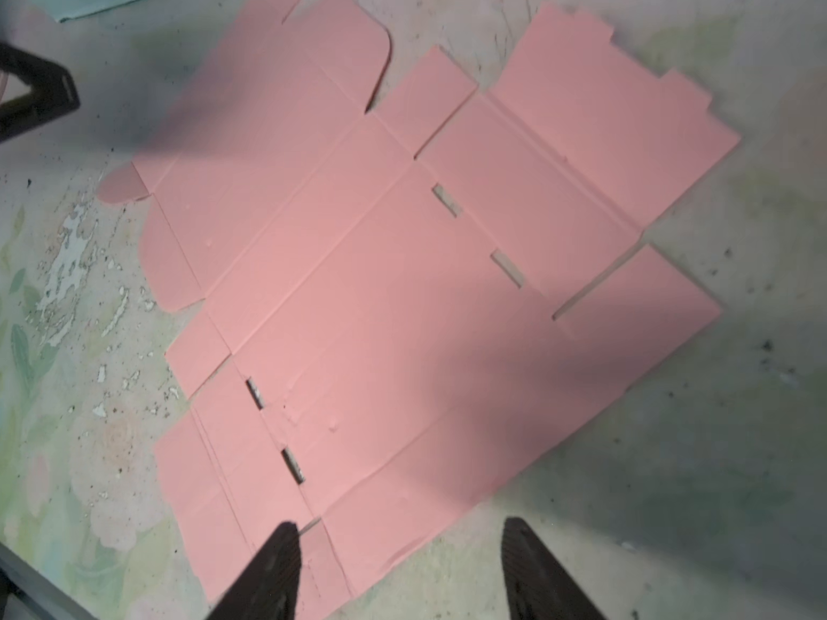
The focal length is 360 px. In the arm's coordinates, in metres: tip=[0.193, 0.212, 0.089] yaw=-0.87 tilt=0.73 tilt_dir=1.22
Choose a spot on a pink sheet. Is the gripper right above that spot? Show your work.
Pink sheet: at (416, 372)
Going straight down, the gripper lands at: (459, 476)
Error right in the picture: about -0.019 m
Error up in the picture: about 0.044 m
Picture right, in the arm's axes = (cos(yaw), sin(yaw)) = (cos(-0.87), sin(-0.87)) = (0.645, -0.764)
Picture up, in the arm's axes = (-sin(yaw), cos(yaw)) = (0.764, 0.645)
Move = error right * picture right + error up * picture up = -0.019 * (0.645, -0.764) + 0.044 * (0.764, 0.645) = (0.021, 0.043) m
New position = tip + move = (0.193, 0.212) + (0.021, 0.043) = (0.214, 0.255) m
Length of the move = sqrt(0.021^2 + 0.043^2) = 0.048 m
Lined up (within 0.02 m)? 0.048 >= 0.02, so no
